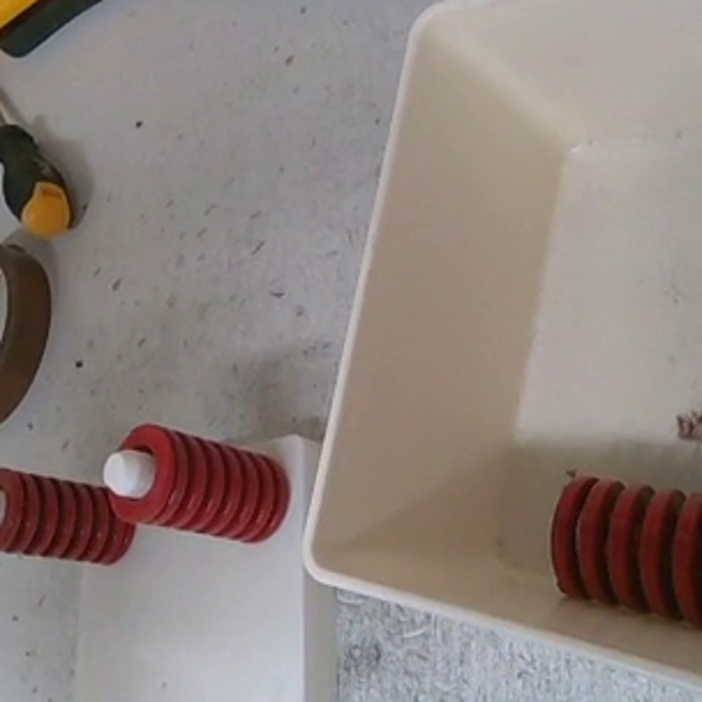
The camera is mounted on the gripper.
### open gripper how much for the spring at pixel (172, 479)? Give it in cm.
2.7cm.

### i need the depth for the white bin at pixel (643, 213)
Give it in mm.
248mm.

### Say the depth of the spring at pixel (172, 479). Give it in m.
0.260m.

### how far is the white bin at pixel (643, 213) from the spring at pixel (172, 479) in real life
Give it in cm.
15.3cm.

